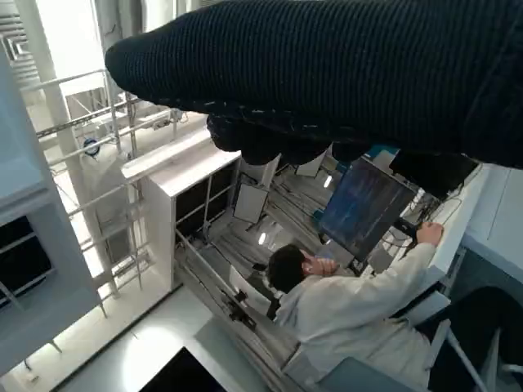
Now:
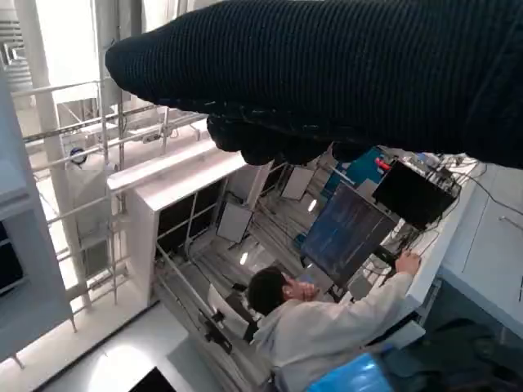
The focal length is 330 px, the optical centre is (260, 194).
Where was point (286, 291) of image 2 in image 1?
[306, 268]
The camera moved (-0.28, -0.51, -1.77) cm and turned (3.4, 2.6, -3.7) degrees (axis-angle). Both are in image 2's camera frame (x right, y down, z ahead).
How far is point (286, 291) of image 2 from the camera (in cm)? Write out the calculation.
In image 1: (306, 268)
Lens distortion: small
Without the rotation = (306, 268) rotated by (-3.4, -2.6, 3.7) degrees = (286, 291)
Parallax in x = 286 − 286 = 0 px, too small to triangulate
Estimated depth ≈ 135.7 cm
